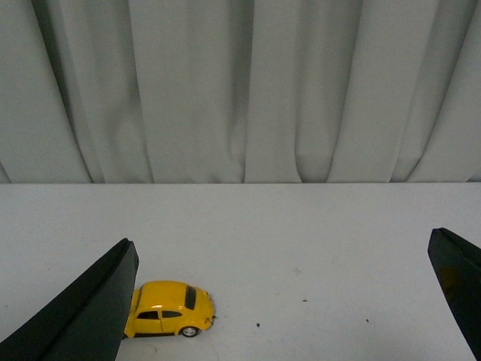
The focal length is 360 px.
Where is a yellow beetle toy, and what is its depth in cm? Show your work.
Position in the image: (169, 307)
Edge pixels: (169, 280), (169, 334)
Size in pixels = 334 - 280 = 54 px
True size ≈ 4.9 cm
Depth = focal length × true size / size in pixels = 360 × 4.9 / 54 = 32.7 cm
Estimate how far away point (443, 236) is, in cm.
9.1
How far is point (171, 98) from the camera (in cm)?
47.2
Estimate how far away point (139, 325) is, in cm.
34.3
